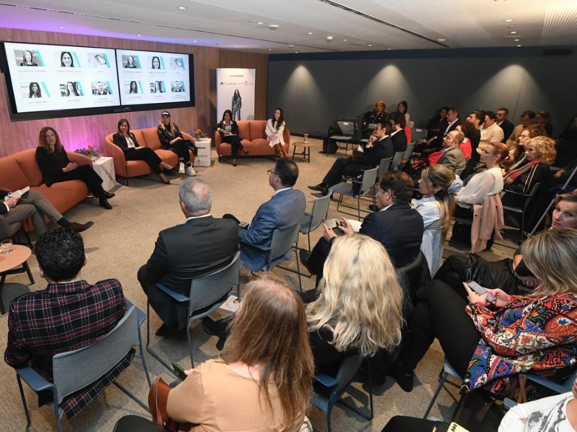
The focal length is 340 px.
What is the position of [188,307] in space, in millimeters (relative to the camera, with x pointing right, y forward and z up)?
(-707, 2351, -646)

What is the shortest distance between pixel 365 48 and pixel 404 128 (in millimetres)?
3903

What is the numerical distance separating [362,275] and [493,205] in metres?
3.08

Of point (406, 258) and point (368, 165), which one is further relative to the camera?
point (368, 165)

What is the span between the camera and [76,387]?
5.22 feet

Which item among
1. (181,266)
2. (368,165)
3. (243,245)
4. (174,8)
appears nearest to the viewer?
(181,266)

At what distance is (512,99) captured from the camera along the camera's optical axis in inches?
349

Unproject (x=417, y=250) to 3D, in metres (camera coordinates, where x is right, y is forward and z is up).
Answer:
(0.96, 2.59, -0.26)

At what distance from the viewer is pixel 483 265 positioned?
98.7 inches

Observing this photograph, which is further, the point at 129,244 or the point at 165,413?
the point at 129,244

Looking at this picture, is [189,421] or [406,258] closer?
[189,421]

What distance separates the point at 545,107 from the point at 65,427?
1074 centimetres

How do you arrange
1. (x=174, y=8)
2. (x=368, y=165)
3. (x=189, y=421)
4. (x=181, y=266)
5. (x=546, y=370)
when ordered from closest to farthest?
(x=189, y=421), (x=546, y=370), (x=181, y=266), (x=174, y=8), (x=368, y=165)

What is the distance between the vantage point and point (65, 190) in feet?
15.5

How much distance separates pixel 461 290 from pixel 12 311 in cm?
274

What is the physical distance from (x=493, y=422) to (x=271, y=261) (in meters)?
1.91

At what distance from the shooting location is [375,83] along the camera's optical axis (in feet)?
35.2

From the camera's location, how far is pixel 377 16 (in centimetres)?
440

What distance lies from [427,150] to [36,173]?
718cm

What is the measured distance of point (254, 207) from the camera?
5.56 metres

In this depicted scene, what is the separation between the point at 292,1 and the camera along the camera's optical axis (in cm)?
355

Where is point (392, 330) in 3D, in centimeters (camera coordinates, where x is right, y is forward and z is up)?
(52, 174, -58)

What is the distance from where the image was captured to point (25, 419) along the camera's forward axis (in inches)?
79.4
